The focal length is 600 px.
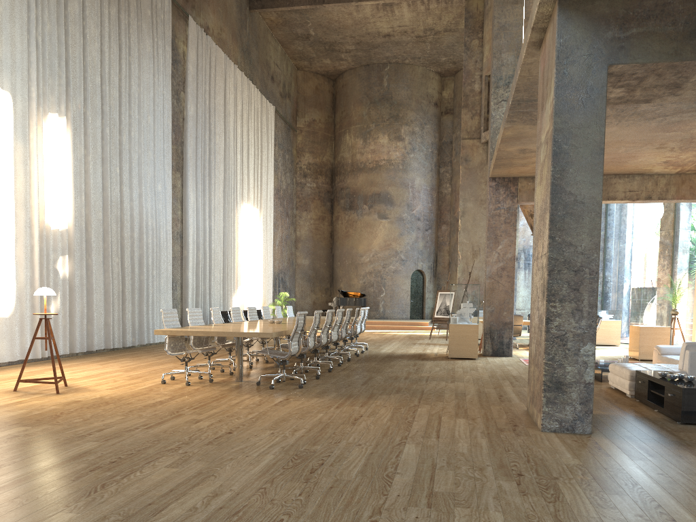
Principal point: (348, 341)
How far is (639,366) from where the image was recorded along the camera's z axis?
25.9 feet

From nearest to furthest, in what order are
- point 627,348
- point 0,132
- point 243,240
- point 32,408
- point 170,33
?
point 32,408 < point 0,132 < point 170,33 < point 627,348 < point 243,240

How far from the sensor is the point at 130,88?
43.1 feet

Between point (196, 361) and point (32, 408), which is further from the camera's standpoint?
point (196, 361)

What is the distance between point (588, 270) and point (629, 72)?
182 cm

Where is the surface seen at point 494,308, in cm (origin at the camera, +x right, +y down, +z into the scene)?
(318, -71, 1298)

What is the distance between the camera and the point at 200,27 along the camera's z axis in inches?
654

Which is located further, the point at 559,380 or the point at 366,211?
the point at 366,211

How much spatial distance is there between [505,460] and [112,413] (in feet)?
12.8

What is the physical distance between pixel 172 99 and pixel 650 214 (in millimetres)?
14531

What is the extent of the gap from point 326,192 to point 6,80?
19513 mm

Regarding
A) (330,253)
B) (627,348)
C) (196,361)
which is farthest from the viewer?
(330,253)

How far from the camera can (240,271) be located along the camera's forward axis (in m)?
20.1

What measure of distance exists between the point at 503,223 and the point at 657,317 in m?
50.7

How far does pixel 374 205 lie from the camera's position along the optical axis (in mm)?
26650

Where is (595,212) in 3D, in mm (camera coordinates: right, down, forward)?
(2197, -1147, 5297)

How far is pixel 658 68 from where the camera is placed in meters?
5.27

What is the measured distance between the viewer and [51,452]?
4520 millimetres

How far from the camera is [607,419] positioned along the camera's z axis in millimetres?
6124

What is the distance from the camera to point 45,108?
10.5m

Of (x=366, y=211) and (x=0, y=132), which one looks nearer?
(x=0, y=132)

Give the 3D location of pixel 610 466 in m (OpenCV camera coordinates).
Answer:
(1.92, 0.91, 4.36)

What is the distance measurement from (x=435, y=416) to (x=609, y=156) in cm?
732
